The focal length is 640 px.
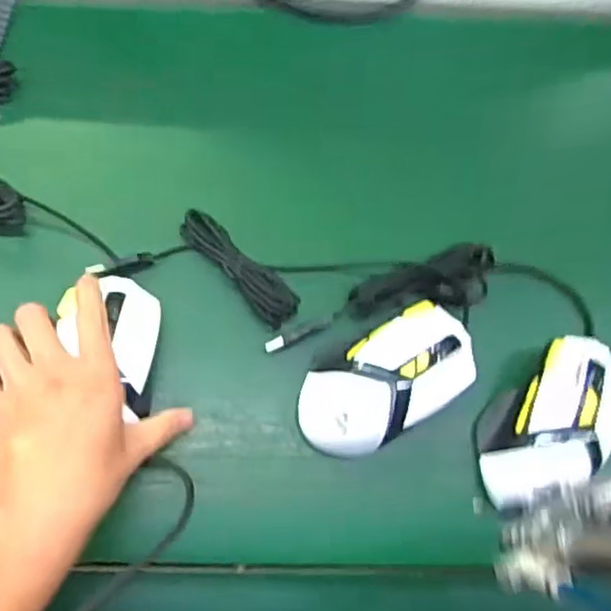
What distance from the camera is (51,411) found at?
1.092 feet

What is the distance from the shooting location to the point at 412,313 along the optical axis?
17.06 inches

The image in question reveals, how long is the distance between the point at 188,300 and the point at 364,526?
19.2 cm

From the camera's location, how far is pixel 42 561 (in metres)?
0.29

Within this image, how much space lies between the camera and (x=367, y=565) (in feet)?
1.35

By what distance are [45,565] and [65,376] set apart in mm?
107

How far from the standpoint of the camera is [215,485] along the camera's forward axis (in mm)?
413

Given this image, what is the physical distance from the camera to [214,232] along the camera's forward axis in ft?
1.47

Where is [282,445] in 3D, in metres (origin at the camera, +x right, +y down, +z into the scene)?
(-0.016, 0.095, 0.423)

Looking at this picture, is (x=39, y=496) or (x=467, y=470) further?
(x=467, y=470)

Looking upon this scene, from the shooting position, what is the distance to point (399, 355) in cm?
41.2

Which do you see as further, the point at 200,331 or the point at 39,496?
the point at 200,331

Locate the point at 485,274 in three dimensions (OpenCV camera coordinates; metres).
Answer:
(0.119, -0.016, 0.471)

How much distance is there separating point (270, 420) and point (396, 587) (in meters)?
0.14

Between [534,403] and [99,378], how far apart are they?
0.893 ft

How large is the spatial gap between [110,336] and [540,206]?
2.107ft

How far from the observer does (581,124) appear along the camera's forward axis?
0.82 metres

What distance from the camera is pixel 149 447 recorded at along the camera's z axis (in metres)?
0.38

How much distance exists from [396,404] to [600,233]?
503 mm

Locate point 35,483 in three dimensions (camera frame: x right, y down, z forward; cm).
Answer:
(-14.0, 9.2, 30.6)

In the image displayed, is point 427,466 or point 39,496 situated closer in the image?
point 39,496
